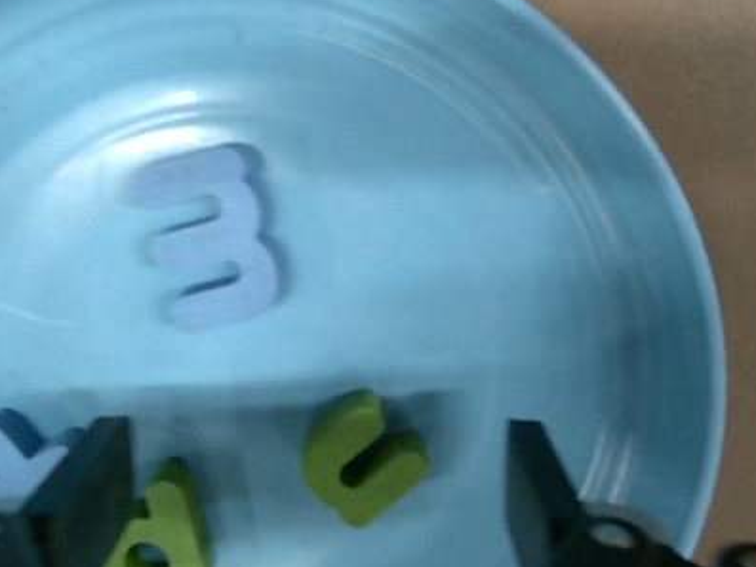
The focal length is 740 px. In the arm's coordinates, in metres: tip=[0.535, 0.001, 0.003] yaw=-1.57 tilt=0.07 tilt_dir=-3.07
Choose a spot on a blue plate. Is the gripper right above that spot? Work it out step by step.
Blue plate: at (478, 238)
Going straight down, the gripper lands at: (317, 469)
Offset right in the image ≈ 0.036 m
Offset up in the image ≈ 0.051 m
Image right, in the arm's axes = (cos(yaw), sin(yaw)) = (cos(-1.57), sin(-1.57)) = (0.001, -1.000)
Image up, in the arm's axes = (-sin(yaw), cos(yaw)) = (1.000, 0.001)
Move = offset right × image right + offset up × image up = 0.036 × (0.001, -1.000) + 0.051 × (1.000, 0.001) = (0.051, -0.036) m
Target = tip + move = (0.535, 0.001) + (0.051, -0.036) = (0.586, -0.035) m
Distance to move = √(0.051² + (-0.036)²) = 0.062 m
Lined up (within 0.02 m)? 0.062 ≥ 0.02, so no
